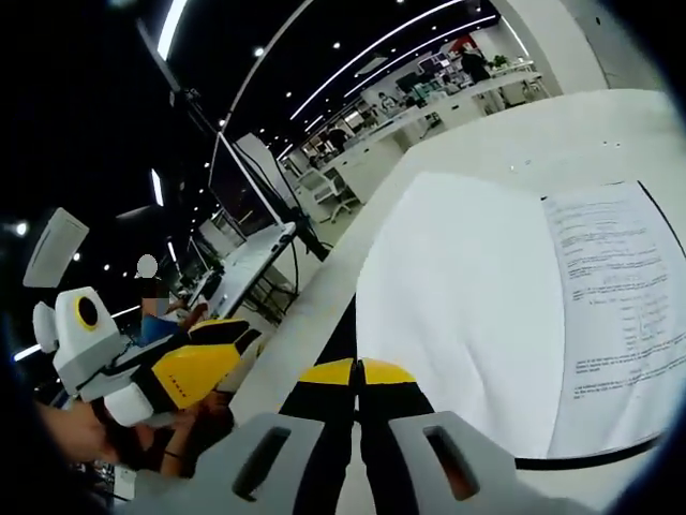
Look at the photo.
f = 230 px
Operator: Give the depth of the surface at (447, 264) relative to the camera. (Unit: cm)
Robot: 26.7
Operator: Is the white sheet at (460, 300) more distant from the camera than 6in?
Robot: Yes.
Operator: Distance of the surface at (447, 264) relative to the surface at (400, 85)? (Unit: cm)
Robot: 600.1
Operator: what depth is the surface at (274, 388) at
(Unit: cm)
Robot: 30.7
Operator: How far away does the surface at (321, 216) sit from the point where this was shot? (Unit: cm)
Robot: 351.4
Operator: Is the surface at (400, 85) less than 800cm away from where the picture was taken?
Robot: Yes.
